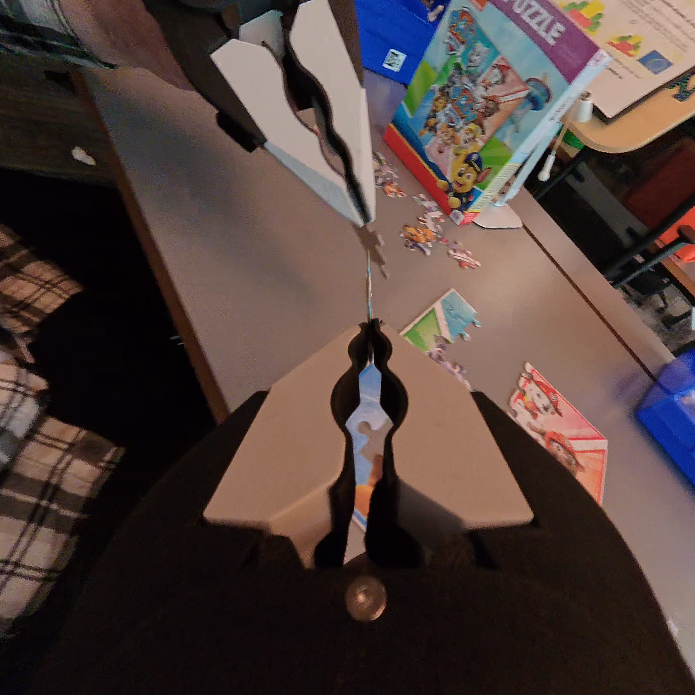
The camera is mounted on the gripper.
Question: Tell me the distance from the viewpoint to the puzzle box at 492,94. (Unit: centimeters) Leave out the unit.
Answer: 39.6

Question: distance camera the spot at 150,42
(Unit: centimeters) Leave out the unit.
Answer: 20.7

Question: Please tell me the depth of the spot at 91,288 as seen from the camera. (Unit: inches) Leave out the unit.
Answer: 12.9

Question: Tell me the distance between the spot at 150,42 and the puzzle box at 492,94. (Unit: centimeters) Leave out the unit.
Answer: 35.6

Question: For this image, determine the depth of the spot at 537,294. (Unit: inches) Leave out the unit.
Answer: 18.4

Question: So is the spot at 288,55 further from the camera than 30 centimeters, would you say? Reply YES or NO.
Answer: NO

